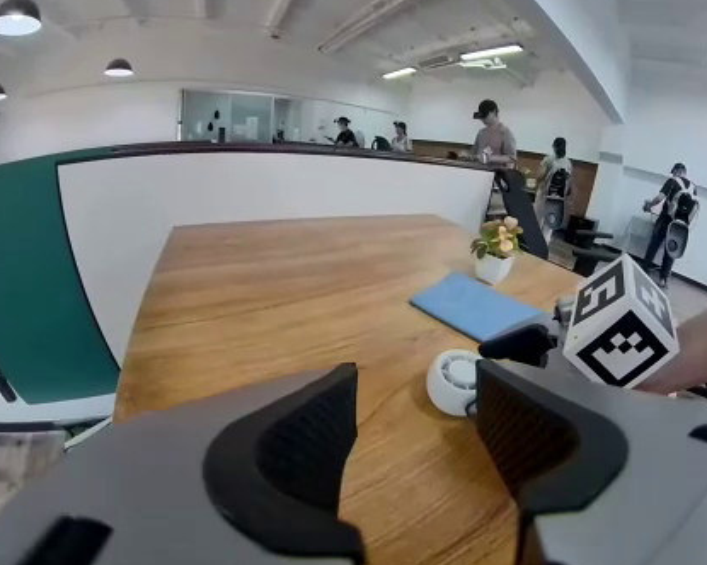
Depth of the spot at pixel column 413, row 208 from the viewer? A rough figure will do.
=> ~1.1 metres
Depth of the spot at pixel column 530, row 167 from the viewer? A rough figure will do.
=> ~3.7 metres
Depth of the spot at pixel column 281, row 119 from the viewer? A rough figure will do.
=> ~5.4 metres
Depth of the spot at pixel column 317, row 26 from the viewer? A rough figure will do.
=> ~3.9 metres
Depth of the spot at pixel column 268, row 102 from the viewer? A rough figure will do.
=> ~5.3 metres
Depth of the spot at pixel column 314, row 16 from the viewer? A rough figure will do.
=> ~3.4 metres
